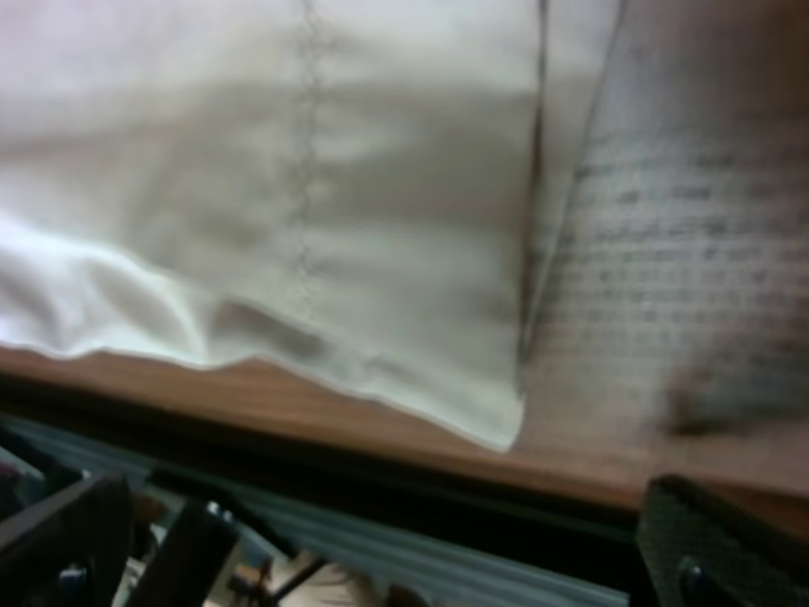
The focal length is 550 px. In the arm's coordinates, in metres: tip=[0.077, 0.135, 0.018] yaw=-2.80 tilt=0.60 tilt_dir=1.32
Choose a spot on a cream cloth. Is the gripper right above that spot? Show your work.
Cream cloth: pixel (201, 184)
Going straight down, the gripper lands at: (429, 388)
Error right in the picture: about -0.046 m
Error up in the picture: about 0.033 m
Picture right, in the arm's axes = (cos(yaw), sin(yaw)) = (cos(-2.80), sin(-2.80)) = (-0.942, -0.335)
Picture up, in the arm's axes = (-sin(yaw), cos(yaw)) = (0.335, -0.942)
Move = error right * picture right + error up * picture up = -0.046 * (-0.942, -0.335) + 0.033 * (0.335, -0.942) = (0.054, -0.016) m
New position = tip + move = (0.077, 0.135) + (0.054, -0.016) = (0.131, 0.119) m
Distance to move = sqrt(0.054^2 + (-0.016)^2) = 0.056 m
Lined up (within 0.02 m)? 0.056 >= 0.02, so no
